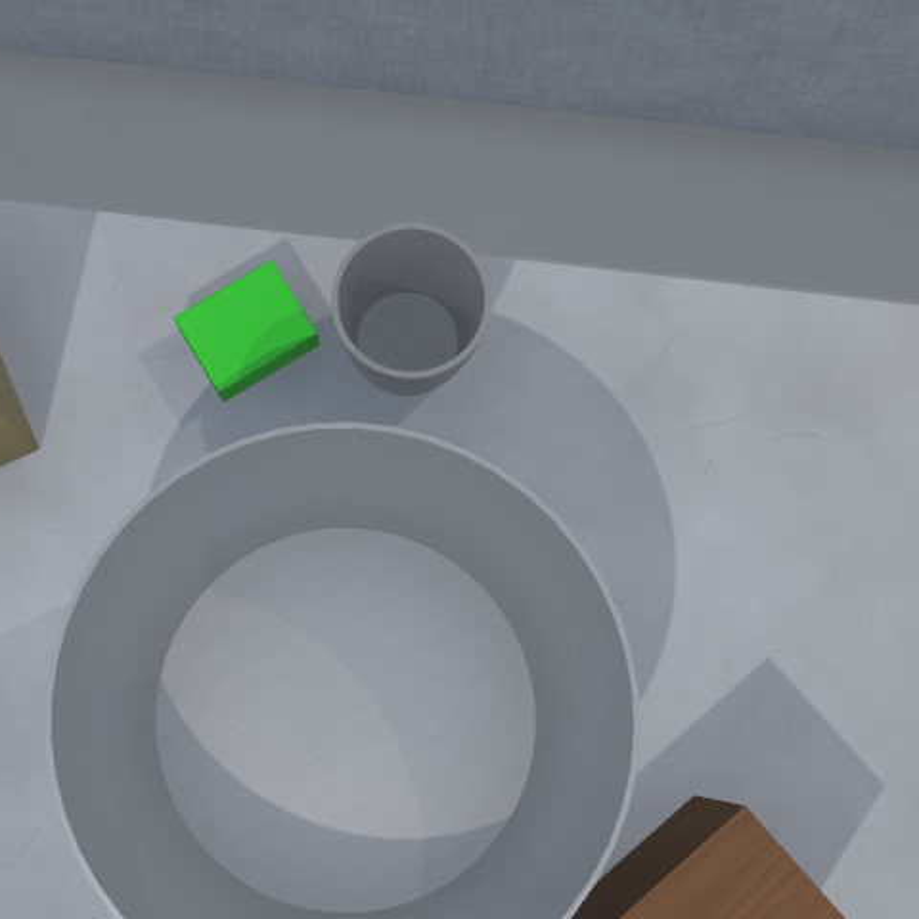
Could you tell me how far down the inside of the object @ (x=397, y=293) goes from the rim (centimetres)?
5cm
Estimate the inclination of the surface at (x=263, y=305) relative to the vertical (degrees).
90 deg
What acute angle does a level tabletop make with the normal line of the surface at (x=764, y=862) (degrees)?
90 deg
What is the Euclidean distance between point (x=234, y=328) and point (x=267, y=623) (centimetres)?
10cm
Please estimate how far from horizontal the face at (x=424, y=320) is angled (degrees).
0 deg
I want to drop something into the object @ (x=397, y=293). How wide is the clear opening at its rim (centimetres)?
5cm
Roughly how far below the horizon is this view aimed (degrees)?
80 deg
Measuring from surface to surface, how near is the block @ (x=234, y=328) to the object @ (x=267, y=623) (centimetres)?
4cm
